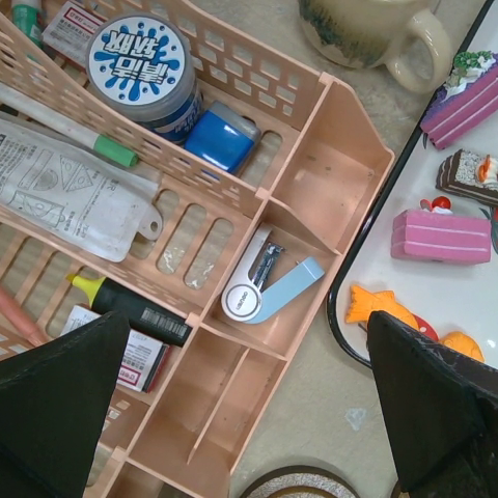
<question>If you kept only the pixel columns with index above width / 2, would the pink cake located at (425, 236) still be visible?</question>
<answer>Yes.</answer>
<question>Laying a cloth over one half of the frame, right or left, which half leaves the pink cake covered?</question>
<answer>Right.</answer>
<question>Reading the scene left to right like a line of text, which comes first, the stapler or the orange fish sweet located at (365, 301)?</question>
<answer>The stapler.</answer>
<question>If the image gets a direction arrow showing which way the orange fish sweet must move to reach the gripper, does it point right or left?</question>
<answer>Left.</answer>
